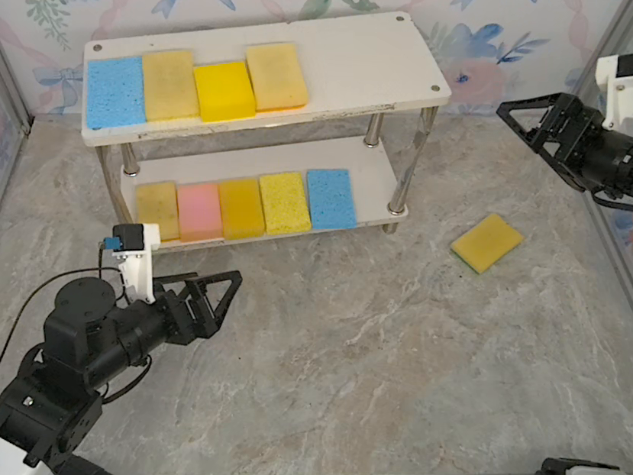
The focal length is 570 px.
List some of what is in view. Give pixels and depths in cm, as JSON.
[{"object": "upper blue sponge", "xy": [330, 190], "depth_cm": 101.5}, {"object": "yellow sponge", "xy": [277, 82], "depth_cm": 76.9}, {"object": "yellow sponge under blue", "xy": [171, 75], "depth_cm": 77.2}, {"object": "lower blue sponge", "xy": [115, 86], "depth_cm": 76.6}, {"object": "yellow sponge", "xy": [242, 214], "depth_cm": 97.0}, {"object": "bright yellow sponge", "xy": [225, 90], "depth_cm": 74.8}]
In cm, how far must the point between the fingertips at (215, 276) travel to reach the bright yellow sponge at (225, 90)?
24.1
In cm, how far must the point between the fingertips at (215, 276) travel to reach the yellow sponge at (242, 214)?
25.8
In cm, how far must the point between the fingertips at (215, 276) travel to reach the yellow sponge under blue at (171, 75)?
27.5
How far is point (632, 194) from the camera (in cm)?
56.9
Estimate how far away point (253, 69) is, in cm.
78.1
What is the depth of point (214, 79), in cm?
76.4
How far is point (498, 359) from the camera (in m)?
0.90
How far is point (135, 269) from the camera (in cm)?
64.8
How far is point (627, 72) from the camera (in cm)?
60.5
